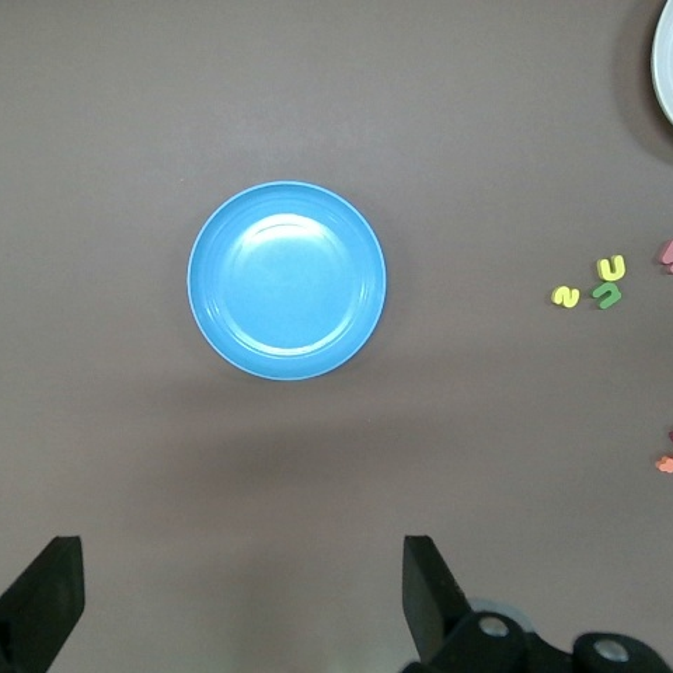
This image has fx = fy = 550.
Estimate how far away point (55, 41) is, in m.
0.529
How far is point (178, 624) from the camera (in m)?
0.636
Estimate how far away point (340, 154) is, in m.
0.542
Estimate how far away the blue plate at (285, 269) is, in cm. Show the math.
Physical span ≈ 19.6 cm
Edge pixels: (286, 182), (286, 379)
Span in pixels = 379 - 182 = 197 px
Depth = focal length × physical span / span in pixels = 550 × 19.6 / 197 = 54.7 cm
